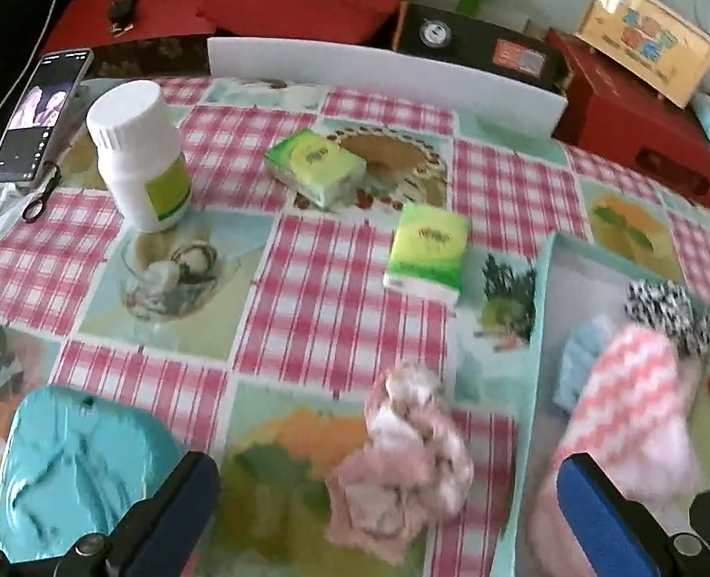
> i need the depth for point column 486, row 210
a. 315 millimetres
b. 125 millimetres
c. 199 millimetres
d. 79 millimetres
a
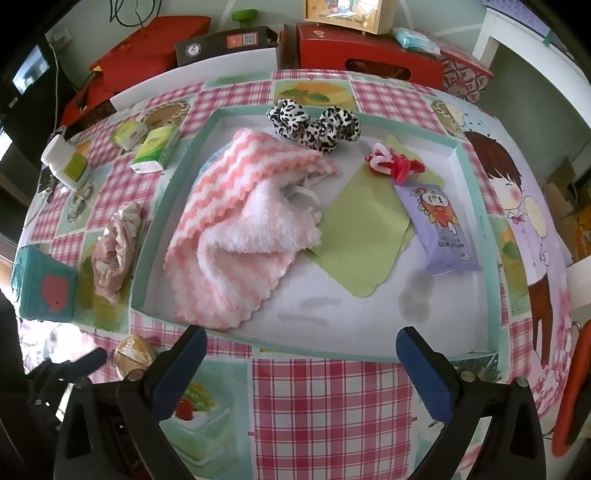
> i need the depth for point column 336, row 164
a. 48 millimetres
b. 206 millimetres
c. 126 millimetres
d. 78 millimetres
b
